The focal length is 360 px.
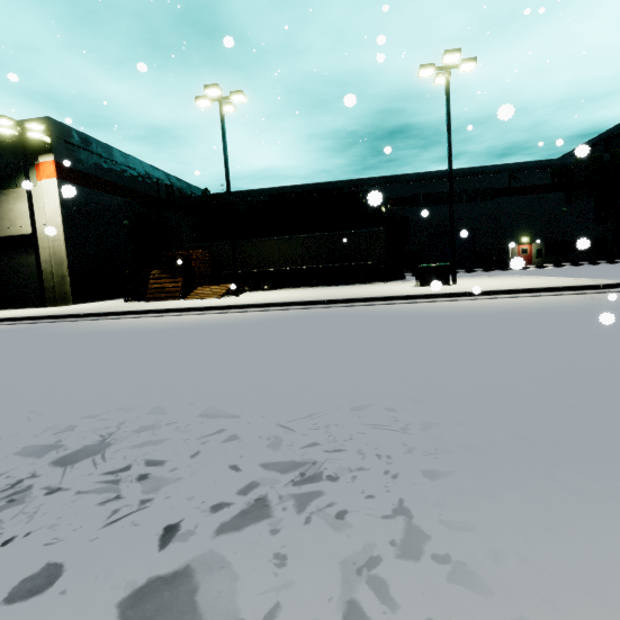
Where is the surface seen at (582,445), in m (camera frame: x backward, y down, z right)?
(-2.54, 0.96, 1.93)

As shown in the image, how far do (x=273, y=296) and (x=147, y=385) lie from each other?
12.3m

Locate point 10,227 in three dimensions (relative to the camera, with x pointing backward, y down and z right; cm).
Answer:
(-2215, -501, -1818)

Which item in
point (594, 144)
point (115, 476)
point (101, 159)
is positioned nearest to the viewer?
point (115, 476)

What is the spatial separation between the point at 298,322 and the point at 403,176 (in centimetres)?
3434

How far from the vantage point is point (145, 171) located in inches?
1169

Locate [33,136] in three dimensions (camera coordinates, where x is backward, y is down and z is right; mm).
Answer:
(-20400, -9796, -15615)

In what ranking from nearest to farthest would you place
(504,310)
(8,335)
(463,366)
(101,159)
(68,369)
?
(463,366)
(68,369)
(504,310)
(8,335)
(101,159)

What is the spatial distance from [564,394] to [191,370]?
15.3 ft

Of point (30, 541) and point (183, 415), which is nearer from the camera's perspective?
point (30, 541)

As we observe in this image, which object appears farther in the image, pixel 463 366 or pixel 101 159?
pixel 101 159

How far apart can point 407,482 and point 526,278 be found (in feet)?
60.5

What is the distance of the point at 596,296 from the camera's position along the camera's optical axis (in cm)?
1078

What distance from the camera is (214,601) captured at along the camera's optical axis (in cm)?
156

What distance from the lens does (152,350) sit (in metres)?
7.26

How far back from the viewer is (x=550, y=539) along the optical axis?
1.74 meters

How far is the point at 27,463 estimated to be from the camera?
2.93m

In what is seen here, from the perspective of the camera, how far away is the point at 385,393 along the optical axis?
3.85m

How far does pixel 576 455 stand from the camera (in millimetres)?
2416

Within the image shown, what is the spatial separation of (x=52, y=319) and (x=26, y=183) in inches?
395

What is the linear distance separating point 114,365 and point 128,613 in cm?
531

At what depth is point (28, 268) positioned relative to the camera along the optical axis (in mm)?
22634

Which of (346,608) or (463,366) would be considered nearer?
(346,608)
